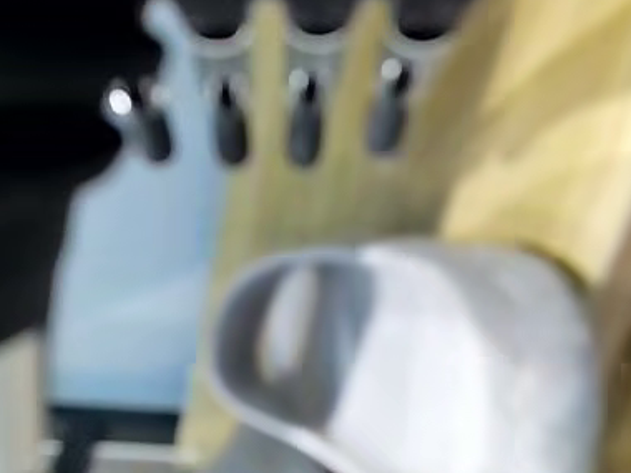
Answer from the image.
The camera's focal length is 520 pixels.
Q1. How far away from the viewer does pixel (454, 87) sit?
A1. About 0.220 m.

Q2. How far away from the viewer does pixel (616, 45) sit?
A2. About 0.141 m.

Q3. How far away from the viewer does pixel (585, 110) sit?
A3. About 0.147 m.

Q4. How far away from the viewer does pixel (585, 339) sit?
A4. About 0.118 m.

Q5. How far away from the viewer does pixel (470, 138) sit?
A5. About 0.200 m.

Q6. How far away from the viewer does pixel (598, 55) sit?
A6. About 0.147 m.

